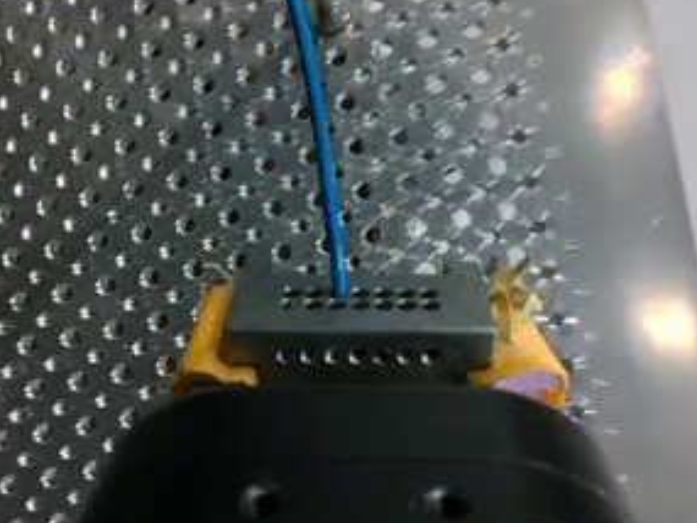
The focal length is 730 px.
Check if the surface at (458, 174) is closer to camera than the connector seen at (360, 326).
Answer:
no
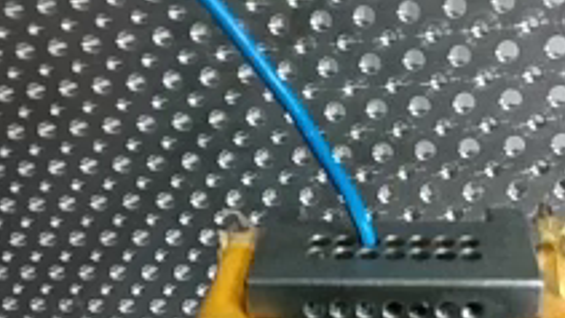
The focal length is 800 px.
Check if the surface at (311, 305) is closer to camera than the surface at (57, 118).
Answer:
yes
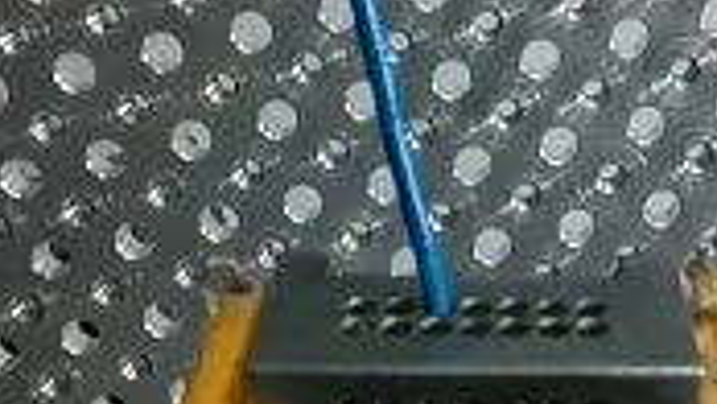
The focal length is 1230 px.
Check if the surface at (438, 381) is closer to camera than the surface at (430, 39).
Answer:
yes
